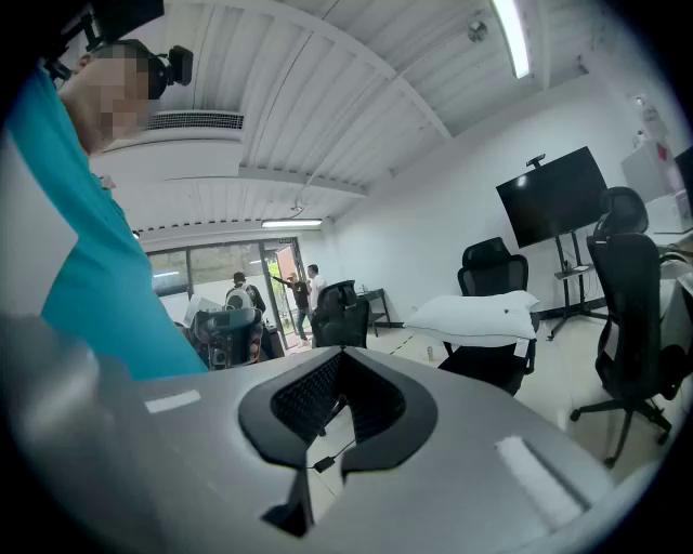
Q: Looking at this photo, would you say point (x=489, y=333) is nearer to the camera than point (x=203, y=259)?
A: Yes.
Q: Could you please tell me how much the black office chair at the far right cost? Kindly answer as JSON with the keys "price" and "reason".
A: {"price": null, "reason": "The photo does not show what the chair cost, so I can't tell."}
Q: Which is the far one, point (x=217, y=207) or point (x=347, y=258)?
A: point (x=347, y=258)
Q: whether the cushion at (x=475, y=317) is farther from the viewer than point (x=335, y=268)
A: No.
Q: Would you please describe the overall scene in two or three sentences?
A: This is a fisheye view of a bright indoor room with white walls, a ribbed white ceiling and several black office chairs. A person in a teal and pale top stands close by on the left, and other people are near a glass front and a doorway in the background. The gripper's grey body and black jaws fill the bottom of the view.
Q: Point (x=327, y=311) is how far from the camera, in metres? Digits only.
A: 0.97
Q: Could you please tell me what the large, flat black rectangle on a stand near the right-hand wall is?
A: It is a large flat screen, such as a television or monitor, mounted on a stand.
